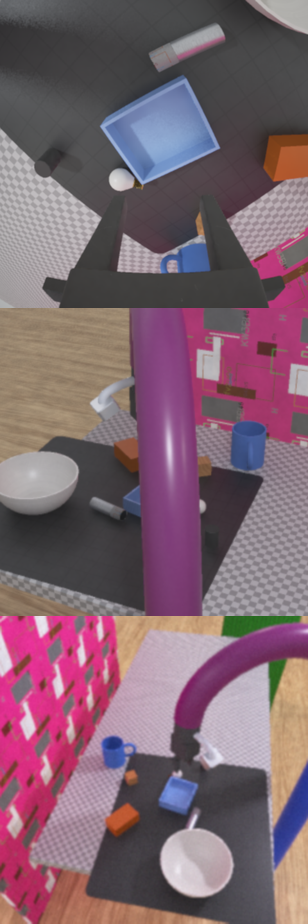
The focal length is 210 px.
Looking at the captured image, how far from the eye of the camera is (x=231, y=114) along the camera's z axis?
0.712 feet

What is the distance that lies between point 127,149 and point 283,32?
216mm

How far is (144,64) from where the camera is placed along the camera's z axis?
0.20 metres

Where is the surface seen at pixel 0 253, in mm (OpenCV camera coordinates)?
(-381, 243, 383)

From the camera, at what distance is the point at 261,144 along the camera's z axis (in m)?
0.23

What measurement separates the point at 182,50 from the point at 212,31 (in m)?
0.03

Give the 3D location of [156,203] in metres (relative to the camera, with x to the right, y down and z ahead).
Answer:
(0.003, 0.067, 0.278)

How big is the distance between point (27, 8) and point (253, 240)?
18.28 inches

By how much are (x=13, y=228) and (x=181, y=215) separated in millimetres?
317

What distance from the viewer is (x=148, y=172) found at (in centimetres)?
23.9

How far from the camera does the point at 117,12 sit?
17.0 centimetres

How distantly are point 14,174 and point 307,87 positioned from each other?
16.09 inches

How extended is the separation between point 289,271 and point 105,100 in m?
0.57

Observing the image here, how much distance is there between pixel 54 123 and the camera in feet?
0.74

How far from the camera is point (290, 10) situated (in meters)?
0.15

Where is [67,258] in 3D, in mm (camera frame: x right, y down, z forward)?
(-171, 206, 357)

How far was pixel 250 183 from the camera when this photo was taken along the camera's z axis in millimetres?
260

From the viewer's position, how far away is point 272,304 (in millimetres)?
373
